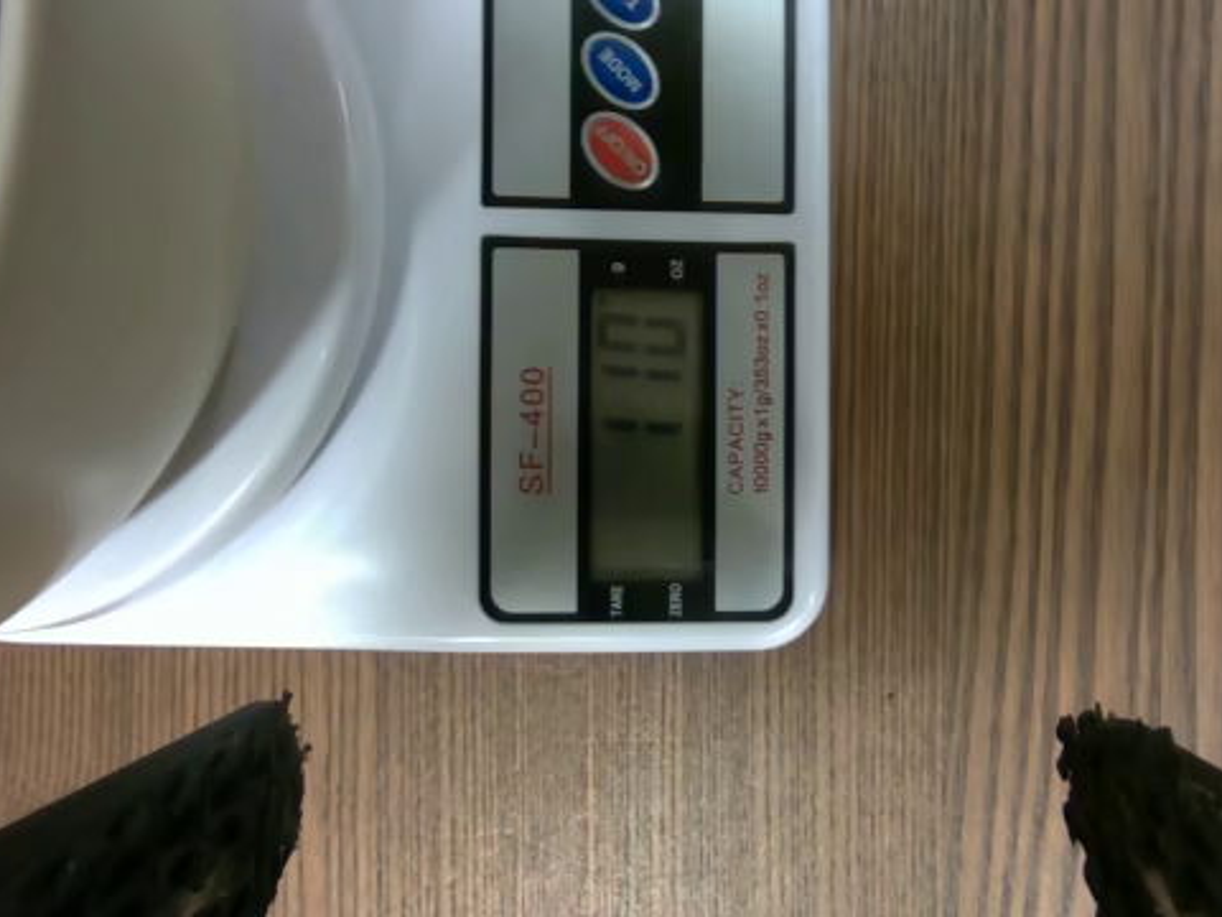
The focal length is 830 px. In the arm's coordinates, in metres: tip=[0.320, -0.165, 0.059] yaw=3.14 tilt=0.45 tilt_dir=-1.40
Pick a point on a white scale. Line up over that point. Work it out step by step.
White scale: at (502, 462)
Where the gripper would land: (726, 645)
Offset right in the picture ≈ -0.039 m
Offset up in the picture ≈ 0.032 m
Picture right, in the arm's axes = (cos(yaw), sin(yaw)) = (cos(3.14), sin(3.14)) = (-1.000, 0.002)
Picture up, in the arm's axes = (-sin(yaw), cos(yaw)) = (-0.002, -1.000)
Move = offset right * picture right + offset up * picture up = -0.039 * (-1.000, 0.002) + 0.032 * (-0.002, -1.000) = (0.039, -0.032) m
New position = tip + move = (0.320, -0.165) + (0.039, -0.032) = (0.359, -0.197) m
Distance to move = sqrt(0.039^2 + (-0.032)^2) = 0.050 m
Lined up before the move (within 0.02 m)? 0.050 >= 0.02, so no
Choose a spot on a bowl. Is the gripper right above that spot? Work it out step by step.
Bowl: at (72, 357)
Where the gripper would land: (726, 645)
Offset right in the picture ≈ -0.059 m
Offset up in the picture ≈ 0.043 m
Picture right, in the arm's axes = (cos(yaw), sin(yaw)) = (cos(3.14), sin(3.14)) = (-1.000, 0.002)
Picture up, in the arm's axes = (-sin(yaw), cos(yaw)) = (-0.002, -1.000)
Move = offset right * picture right + offset up * picture up = -0.059 * (-1.000, 0.002) + 0.043 * (-0.002, -1.000) = (0.059, -0.043) m
New position = tip + move = (0.320, -0.165) + (0.059, -0.043) = (0.379, -0.208) m
Distance to move = sqrt(0.059^2 + (-0.043)^2) = 0.073 m
Lined up (within 0.02 m)? 0.073 >= 0.02, so no
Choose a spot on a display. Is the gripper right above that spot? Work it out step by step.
Display: at (647, 447)
Where the gripper would land: (726, 645)
Offset right in the picture ≈ -0.014 m
Offset up in the picture ≈ 0.035 m
Picture right, in the arm's axes = (cos(yaw), sin(yaw)) = (cos(3.14), sin(3.14)) = (-1.000, 0.002)
Picture up, in the arm's axes = (-sin(yaw), cos(yaw)) = (-0.002, -1.000)
Move = offset right * picture right + offset up * picture up = -0.014 * (-1.000, 0.002) + 0.035 * (-0.002, -1.000) = (0.014, -0.035) m
New position = tip + move = (0.320, -0.165) + (0.014, -0.035) = (0.334, -0.200) m
Distance to move = sqrt(0.014^2 + (-0.035)^2) = 0.038 m
Lined up (within 0.02 m)? 0.038 >= 0.02, so no
